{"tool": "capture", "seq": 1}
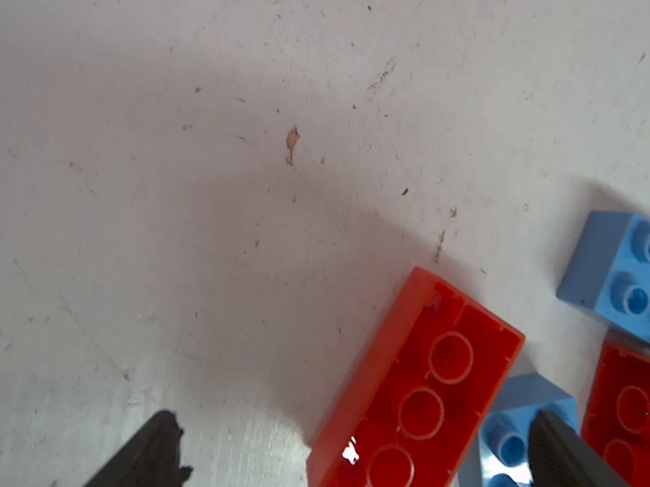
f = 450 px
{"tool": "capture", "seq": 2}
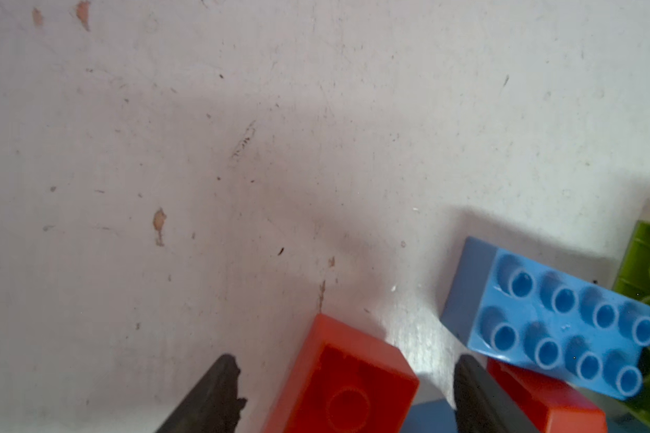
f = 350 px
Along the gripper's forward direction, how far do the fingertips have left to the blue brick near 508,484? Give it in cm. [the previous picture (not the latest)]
1.9
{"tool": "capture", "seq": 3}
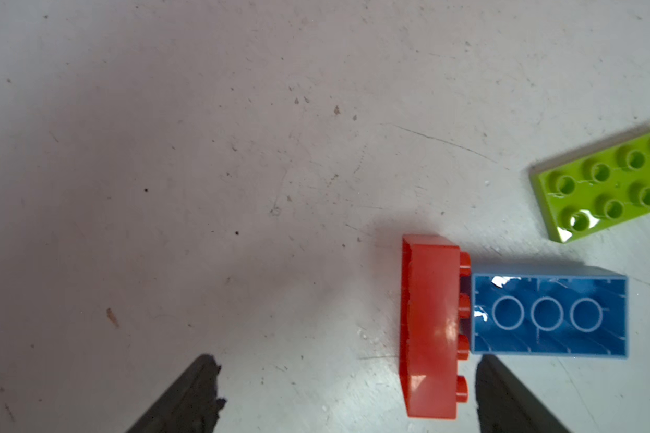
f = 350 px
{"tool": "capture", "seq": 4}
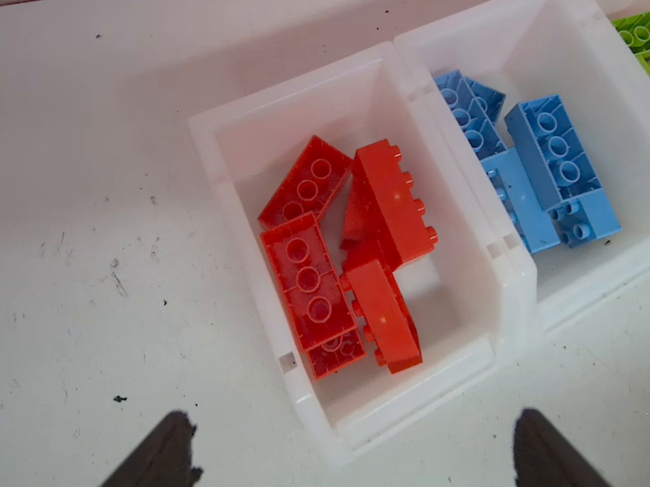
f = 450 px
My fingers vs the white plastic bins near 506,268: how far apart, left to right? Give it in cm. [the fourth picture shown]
7.8 right
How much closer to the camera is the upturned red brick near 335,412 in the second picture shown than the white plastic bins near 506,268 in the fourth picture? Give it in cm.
12.4
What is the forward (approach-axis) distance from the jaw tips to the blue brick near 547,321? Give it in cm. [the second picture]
2.1
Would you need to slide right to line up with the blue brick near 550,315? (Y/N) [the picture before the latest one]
Y
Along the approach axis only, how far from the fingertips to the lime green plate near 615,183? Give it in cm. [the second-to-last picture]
7.6
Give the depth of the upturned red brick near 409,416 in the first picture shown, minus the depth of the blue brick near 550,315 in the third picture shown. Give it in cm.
-2.1
